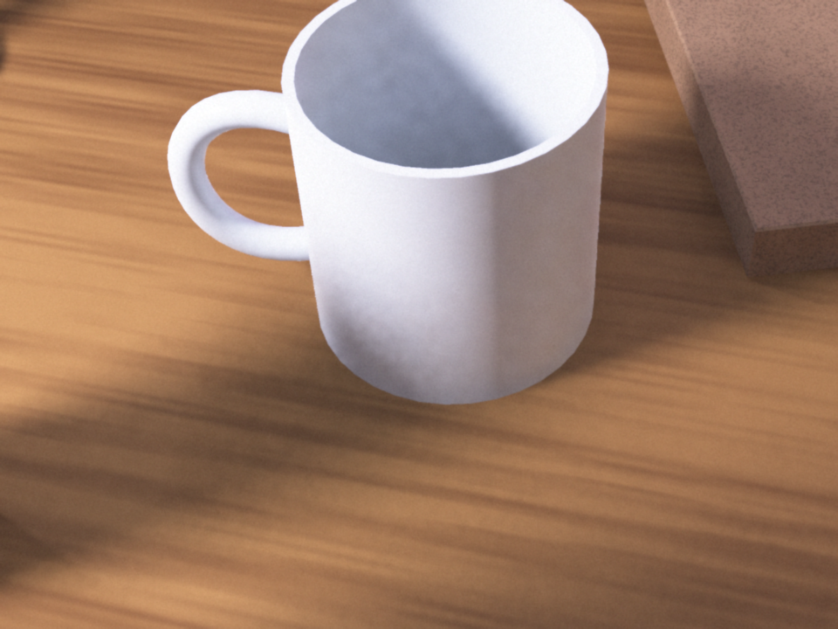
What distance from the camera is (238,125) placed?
0.360m

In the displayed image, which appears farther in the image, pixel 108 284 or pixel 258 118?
pixel 108 284

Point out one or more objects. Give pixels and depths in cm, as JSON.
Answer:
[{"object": "mug", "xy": [428, 240], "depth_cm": 33.4}]

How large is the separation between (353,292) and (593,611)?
102 millimetres

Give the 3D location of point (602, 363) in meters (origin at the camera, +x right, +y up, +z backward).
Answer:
(0.052, -0.014, -0.388)

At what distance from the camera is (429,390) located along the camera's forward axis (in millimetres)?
378

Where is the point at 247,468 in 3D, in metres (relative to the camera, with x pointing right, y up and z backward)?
(-0.046, -0.042, -0.370)

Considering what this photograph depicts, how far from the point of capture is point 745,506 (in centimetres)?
35.4

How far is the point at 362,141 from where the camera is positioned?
1.315 feet

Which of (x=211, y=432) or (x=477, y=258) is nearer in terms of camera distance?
(x=477, y=258)

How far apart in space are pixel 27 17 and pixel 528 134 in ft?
0.722

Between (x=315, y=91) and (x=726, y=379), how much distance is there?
0.139 m

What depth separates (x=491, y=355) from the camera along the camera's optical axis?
36.7cm

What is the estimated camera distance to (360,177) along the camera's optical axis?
0.325 m

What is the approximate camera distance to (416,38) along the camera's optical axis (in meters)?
0.384

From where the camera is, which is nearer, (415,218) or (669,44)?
(415,218)

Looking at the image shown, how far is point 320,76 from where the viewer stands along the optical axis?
369 mm

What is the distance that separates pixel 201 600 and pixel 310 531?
0.033 metres
